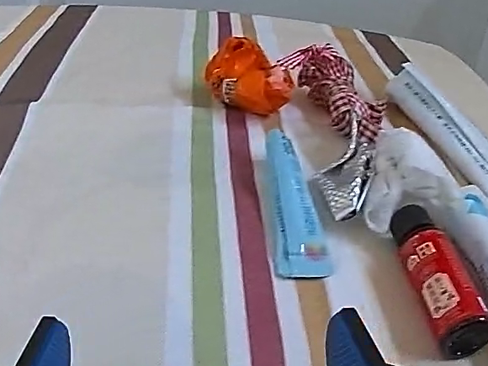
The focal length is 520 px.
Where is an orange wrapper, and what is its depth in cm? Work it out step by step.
Location: (243, 76)
Edges: (216, 50), (277, 111)
Size in the image = sqrt((277 - 216)^2 + (111 - 50)^2) = 86 px
Real size ≈ 5.2 cm
Depth = focal length * real size / size in the image = 520 * 5.2 / 86 = 31.4 cm
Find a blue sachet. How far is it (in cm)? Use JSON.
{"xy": [294, 209], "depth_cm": 22.5}
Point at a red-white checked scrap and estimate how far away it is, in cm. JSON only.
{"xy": [336, 90], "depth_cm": 30.1}
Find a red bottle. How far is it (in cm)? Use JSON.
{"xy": [437, 283], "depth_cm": 18.0}
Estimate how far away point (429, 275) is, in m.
0.18
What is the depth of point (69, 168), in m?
0.25
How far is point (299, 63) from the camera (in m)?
0.31
